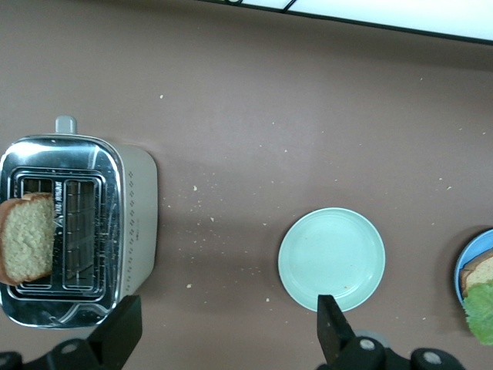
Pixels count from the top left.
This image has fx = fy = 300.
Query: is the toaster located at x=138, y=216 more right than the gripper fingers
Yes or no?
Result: no
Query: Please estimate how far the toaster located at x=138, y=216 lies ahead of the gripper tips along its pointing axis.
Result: That'd be 10.5 in.
